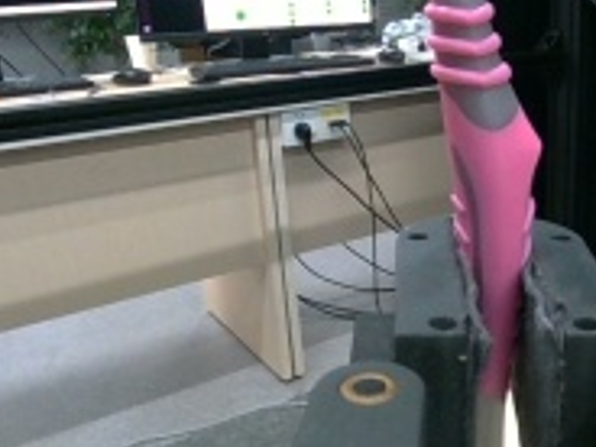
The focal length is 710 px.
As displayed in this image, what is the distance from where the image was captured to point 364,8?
1.90 metres

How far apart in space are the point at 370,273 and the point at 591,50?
1.06m

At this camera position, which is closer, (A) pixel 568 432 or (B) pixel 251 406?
(A) pixel 568 432

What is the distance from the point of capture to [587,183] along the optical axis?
1336 mm

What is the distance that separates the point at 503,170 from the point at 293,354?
1717 millimetres

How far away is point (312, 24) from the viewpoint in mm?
1864

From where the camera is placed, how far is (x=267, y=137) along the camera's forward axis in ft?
5.11

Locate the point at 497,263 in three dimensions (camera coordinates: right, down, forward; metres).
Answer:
(0.022, 0.005, 0.076)

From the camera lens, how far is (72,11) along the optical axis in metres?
1.76

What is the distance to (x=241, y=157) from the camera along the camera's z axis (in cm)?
157.5

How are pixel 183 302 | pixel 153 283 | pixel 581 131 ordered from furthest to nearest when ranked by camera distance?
pixel 183 302 > pixel 153 283 > pixel 581 131

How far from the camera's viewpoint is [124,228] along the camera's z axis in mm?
1520

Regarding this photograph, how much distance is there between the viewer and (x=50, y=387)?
6.394ft

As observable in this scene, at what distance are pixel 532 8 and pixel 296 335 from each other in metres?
0.94

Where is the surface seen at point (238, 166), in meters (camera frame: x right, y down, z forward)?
(-0.122, -0.123, 1.577)

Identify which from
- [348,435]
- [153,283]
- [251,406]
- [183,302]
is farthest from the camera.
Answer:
[183,302]

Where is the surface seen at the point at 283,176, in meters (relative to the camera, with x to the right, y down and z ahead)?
(-0.026, -0.104, 1.603)

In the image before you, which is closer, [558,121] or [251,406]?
[558,121]

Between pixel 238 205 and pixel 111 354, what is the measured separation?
0.72 meters

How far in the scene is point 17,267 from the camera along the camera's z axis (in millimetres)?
1460

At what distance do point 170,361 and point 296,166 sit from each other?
704 millimetres

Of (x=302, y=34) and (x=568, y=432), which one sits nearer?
(x=568, y=432)

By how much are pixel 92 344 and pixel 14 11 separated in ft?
3.07
